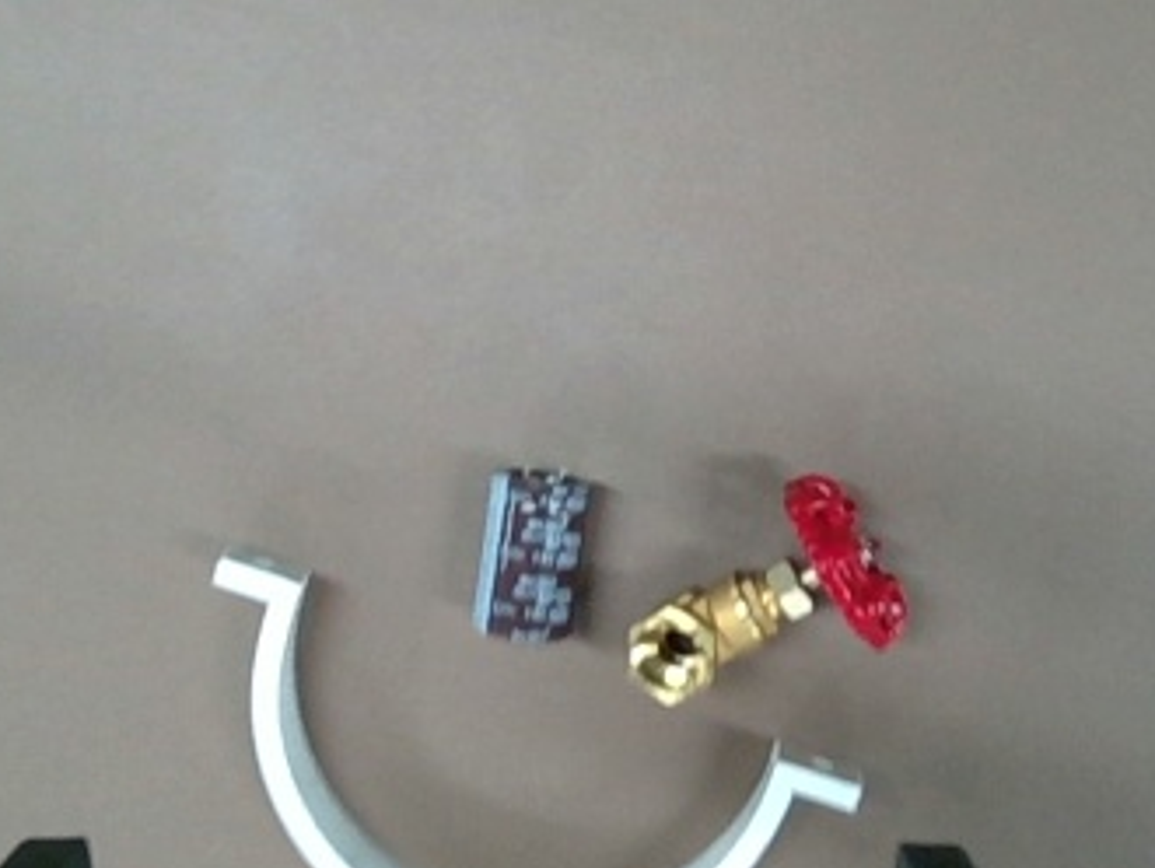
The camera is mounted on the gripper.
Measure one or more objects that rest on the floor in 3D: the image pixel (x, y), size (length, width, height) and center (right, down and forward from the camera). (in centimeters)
- brass valve: [673, 656], [7.4, 4.7, 4.7], [4.8, 4.5, 38.5] cm

